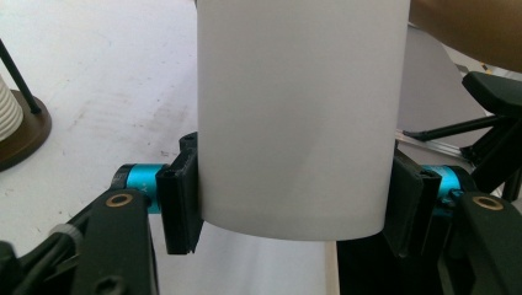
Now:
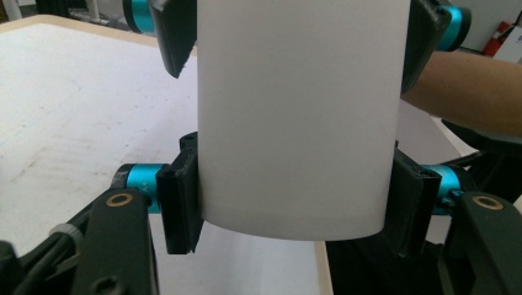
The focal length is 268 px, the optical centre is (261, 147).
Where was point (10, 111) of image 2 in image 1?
[54, 66]
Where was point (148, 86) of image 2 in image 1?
[172, 41]
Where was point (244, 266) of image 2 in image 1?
hidden
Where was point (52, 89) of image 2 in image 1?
[86, 43]
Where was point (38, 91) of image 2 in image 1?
[74, 46]
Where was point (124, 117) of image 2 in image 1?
[153, 73]
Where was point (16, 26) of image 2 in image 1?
out of view
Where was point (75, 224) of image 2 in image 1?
on the gripper
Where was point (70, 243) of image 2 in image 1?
on the gripper
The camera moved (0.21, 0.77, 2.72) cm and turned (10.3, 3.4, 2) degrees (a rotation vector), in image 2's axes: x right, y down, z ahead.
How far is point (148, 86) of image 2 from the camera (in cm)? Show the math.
In image 1: (172, 41)
Lens distortion: small
With the camera's turn undone = (172, 41) rotated by (-10.3, -3.4, -2) degrees = (156, 95)
Shift in y = 95 − 86 = 9 px, too small to triangulate
Depth by eye ≈ 39.9 cm
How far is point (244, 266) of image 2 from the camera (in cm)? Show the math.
In image 1: hidden, so can't triangulate
Depth by eye ≈ 20.6 cm
